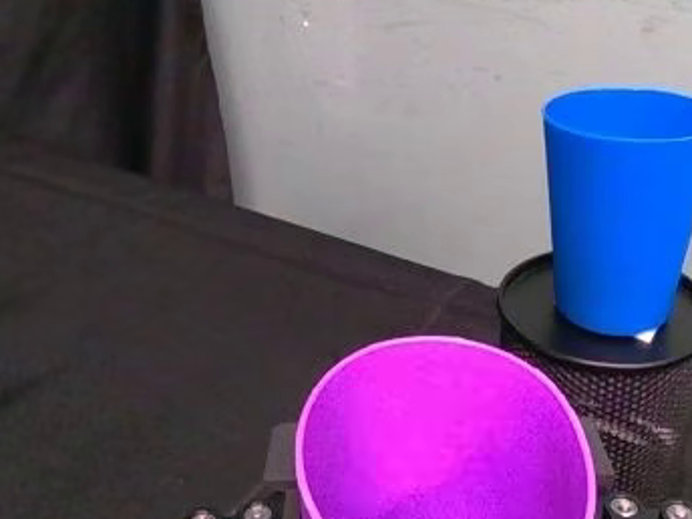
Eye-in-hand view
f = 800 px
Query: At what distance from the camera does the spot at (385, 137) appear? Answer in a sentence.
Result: The distance from the camera to the spot at (385, 137) comes out to 0.878 metres.
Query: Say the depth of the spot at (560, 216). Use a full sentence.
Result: The distance between the lens and the spot at (560, 216) is 0.290 metres.
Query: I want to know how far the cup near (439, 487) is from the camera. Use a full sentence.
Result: The cup near (439, 487) appears at a camera distance of 0.172 metres.
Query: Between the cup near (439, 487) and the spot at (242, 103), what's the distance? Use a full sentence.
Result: Measured point to point, the cup near (439, 487) and the spot at (242, 103) are 0.885 metres apart.
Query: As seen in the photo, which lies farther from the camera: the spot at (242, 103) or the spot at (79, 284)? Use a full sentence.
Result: Looking at the spot at (242, 103) and the spot at (79, 284), the one further back is the spot at (242, 103).
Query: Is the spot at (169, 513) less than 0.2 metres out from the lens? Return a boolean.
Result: False
